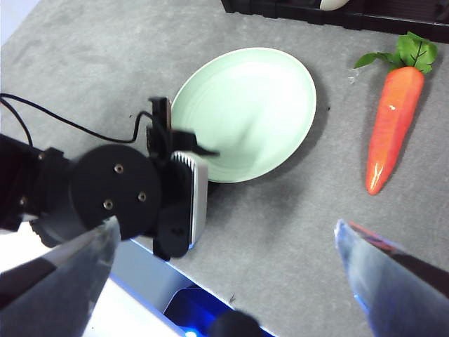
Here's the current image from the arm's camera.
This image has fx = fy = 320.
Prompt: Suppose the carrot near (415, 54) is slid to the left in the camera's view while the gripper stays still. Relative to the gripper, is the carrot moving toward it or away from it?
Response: Toward it

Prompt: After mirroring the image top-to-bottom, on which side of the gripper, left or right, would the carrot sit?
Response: Right

